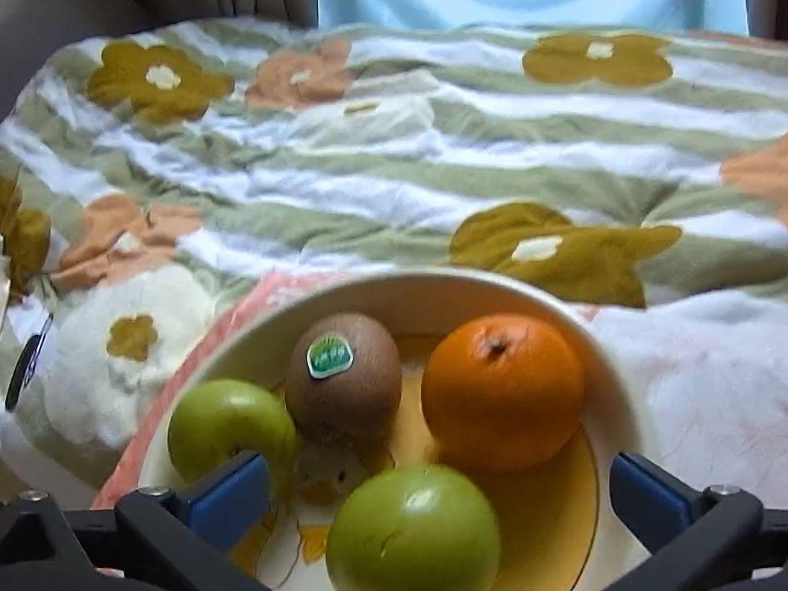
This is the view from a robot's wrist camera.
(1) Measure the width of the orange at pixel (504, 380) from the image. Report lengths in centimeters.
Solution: 5.9 cm
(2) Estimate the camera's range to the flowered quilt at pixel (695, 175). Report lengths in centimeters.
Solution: 63.6 cm
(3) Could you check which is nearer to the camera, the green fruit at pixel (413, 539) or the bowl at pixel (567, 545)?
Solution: the green fruit
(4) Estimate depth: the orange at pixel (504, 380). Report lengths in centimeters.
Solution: 18.7 cm
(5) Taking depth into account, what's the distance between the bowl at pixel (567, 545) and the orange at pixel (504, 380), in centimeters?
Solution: 6.5 cm
